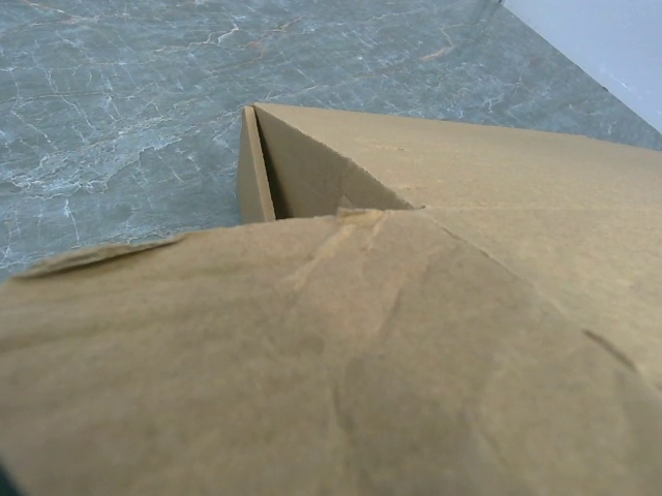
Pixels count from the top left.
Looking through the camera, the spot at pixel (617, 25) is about 0.561 m away.
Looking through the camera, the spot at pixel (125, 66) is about 0.300 m away.
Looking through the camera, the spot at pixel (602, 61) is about 0.582 m away.
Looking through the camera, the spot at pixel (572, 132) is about 0.446 m away.
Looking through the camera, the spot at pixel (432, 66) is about 0.443 m away.
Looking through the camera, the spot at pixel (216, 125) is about 0.290 m away.
